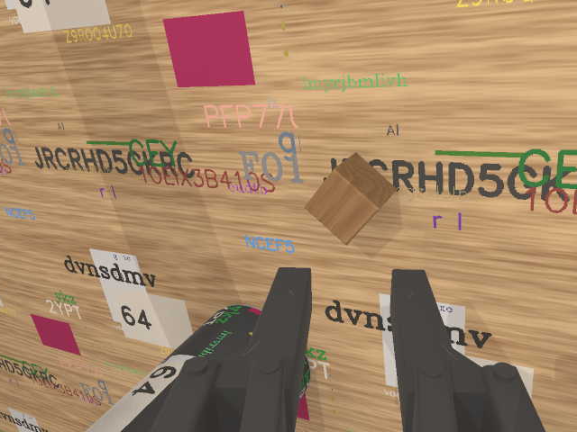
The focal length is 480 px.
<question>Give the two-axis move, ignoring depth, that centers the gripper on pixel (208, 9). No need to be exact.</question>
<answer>left by 6 centimeters; up by 8 centimeters</answer>
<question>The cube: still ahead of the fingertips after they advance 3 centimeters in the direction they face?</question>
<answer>yes</answer>
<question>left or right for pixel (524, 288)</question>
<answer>right</answer>
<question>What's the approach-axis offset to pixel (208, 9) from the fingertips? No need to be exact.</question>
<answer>approx. 9 centimeters</answer>
